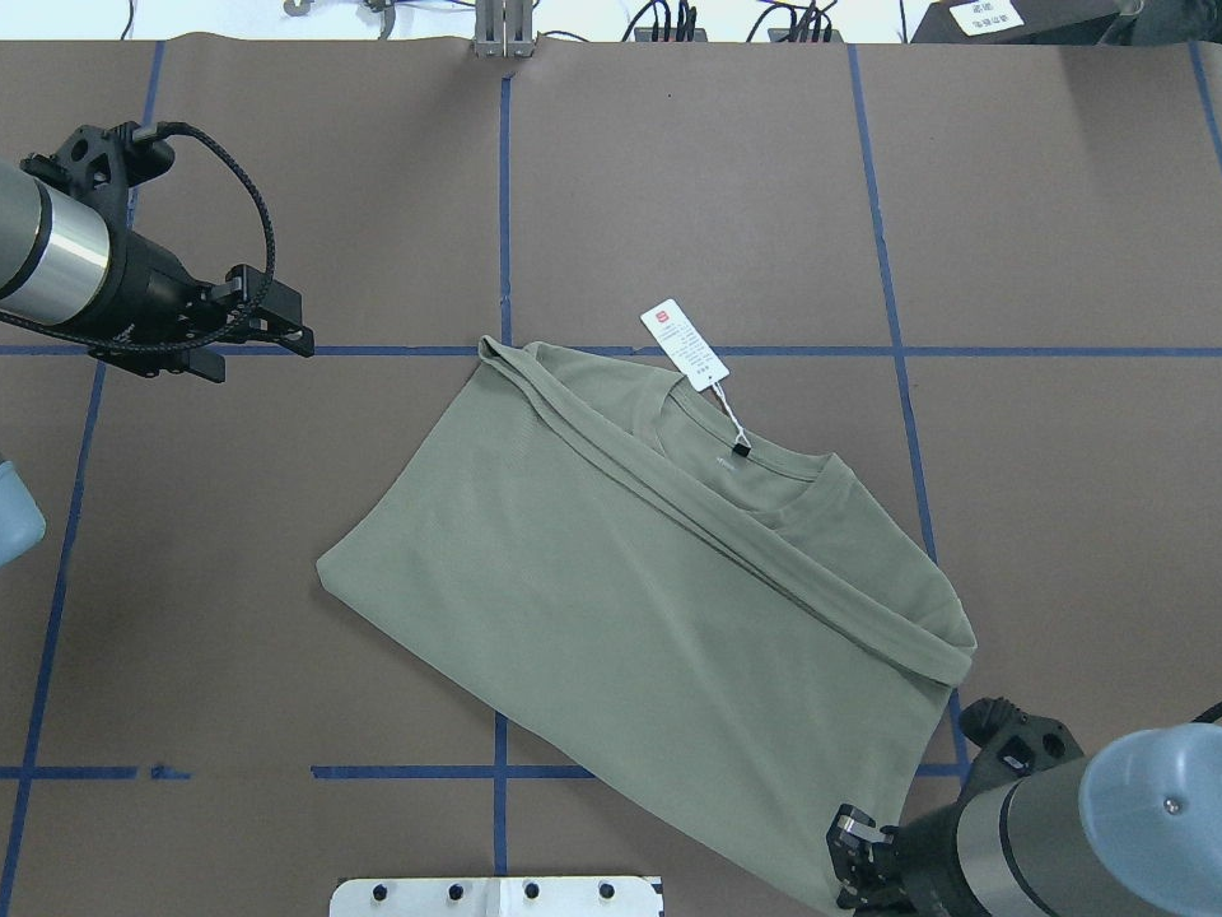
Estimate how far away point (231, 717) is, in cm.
76.9
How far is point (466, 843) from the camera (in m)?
0.736
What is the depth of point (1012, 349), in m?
0.901
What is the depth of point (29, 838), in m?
0.735
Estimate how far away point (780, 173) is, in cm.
97.9
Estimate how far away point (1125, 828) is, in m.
0.386
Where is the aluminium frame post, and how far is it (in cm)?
(502, 28), 99.1 cm
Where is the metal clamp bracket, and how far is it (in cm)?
(386, 9), 119.0 cm
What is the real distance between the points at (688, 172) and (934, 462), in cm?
40.3
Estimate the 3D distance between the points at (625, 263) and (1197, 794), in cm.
68.6
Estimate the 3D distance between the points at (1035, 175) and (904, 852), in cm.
78.1
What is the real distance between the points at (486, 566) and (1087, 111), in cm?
86.6
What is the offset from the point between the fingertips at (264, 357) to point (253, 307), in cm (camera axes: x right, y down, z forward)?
2.6, -2.0, -11.0
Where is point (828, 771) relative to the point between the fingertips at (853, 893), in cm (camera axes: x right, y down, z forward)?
1.6, -5.4, 10.2
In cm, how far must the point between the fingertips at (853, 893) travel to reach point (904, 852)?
13.9
